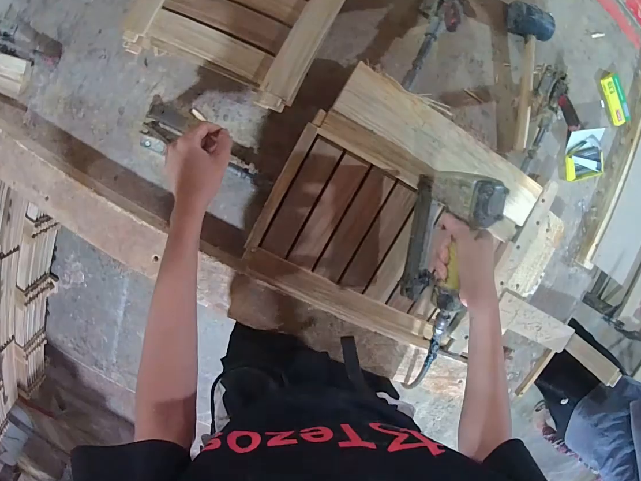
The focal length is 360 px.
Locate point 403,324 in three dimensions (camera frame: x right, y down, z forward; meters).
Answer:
(0.157, 0.163, 0.661)

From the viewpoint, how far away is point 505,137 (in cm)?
60.7

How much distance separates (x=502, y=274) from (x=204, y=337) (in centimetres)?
124.7

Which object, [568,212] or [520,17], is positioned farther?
[568,212]

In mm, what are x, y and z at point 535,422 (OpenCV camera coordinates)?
(1433, 1289, 1881)

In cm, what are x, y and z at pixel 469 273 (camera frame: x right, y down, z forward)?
(19.5, 4.5, 43.9)

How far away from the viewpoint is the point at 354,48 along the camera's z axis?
1.757 ft

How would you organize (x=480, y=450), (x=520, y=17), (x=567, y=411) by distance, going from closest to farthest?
(x=480, y=450) → (x=520, y=17) → (x=567, y=411)

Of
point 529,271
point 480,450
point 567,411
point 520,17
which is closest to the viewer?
point 480,450

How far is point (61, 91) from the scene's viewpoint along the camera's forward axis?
500 mm

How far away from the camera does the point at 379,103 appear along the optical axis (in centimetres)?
52.7

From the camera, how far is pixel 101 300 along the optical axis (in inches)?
55.78

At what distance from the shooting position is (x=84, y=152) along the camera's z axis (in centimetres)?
54.7

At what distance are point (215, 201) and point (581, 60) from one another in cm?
83.8

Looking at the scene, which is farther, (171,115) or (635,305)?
(635,305)

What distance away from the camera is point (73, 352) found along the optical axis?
1.43 meters

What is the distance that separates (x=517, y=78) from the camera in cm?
57.0

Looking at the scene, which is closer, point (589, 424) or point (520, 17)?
point (520, 17)

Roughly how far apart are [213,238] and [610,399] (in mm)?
1136

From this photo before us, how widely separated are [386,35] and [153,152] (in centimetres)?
45.5

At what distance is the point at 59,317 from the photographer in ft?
4.44

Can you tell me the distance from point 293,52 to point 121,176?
14.86 inches

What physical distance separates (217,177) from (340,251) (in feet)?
0.87
